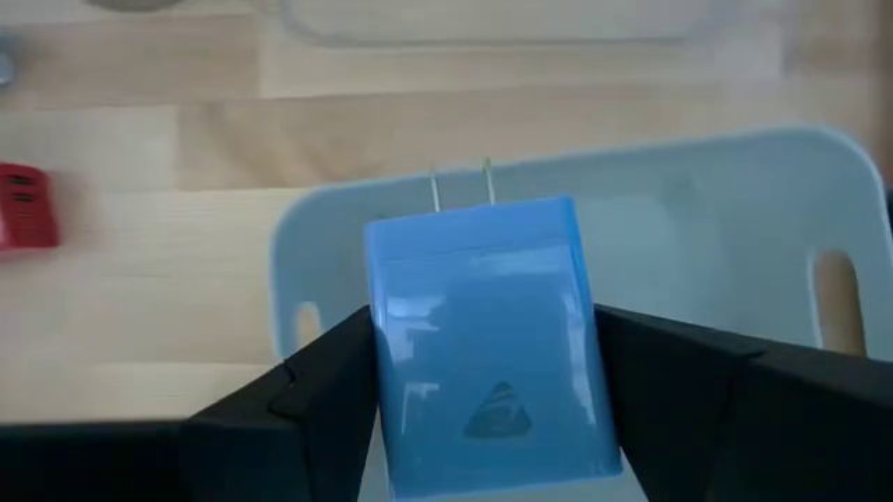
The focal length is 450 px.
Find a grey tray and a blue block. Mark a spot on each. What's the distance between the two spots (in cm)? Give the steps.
Grey tray: pixel (726, 209), depth ≈ 21.4 cm
Blue block: pixel (487, 342), depth ≈ 8.6 cm
Offset across the image ≈ 13.1 cm
Depth offset = 21.4 − 8.6 = 12.8 cm
Straight-line distance = √(offset across the image² + depth offset²) = √(13.1² + 12.8²) = 18.3 cm
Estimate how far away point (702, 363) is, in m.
0.067
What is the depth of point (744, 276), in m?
0.212
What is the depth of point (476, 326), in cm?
8.7
